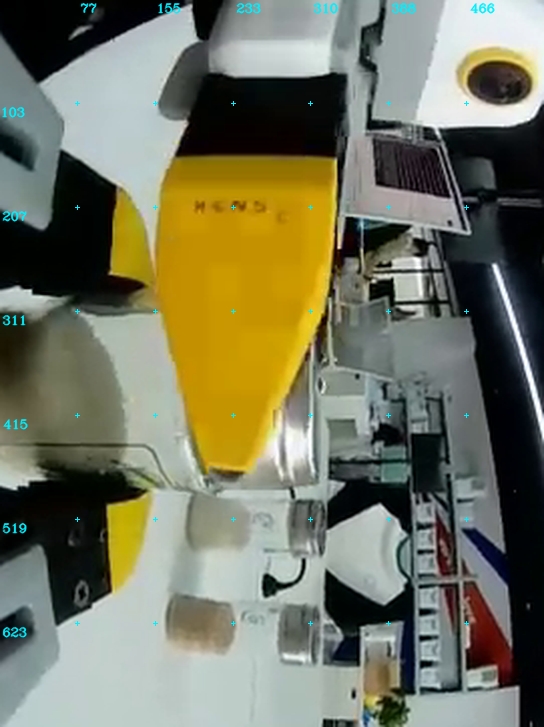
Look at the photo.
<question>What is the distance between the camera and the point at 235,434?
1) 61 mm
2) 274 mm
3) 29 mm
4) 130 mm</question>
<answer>1</answer>
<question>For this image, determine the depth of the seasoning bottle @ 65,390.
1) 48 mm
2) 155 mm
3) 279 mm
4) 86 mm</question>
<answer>4</answer>
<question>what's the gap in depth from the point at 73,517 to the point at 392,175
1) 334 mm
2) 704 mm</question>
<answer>2</answer>
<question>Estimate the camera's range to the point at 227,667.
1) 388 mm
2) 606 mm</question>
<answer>1</answer>
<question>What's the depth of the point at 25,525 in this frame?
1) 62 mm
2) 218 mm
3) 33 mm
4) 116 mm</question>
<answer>1</answer>
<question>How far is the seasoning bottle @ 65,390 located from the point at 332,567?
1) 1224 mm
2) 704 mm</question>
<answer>1</answer>
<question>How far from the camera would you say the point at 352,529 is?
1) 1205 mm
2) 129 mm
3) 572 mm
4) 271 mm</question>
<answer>1</answer>
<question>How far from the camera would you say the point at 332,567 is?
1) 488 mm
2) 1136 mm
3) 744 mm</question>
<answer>2</answer>
